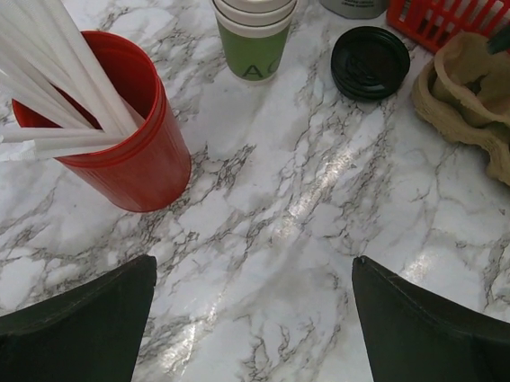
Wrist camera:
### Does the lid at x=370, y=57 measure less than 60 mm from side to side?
no

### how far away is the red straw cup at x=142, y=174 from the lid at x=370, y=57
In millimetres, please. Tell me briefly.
Around 310 mm.

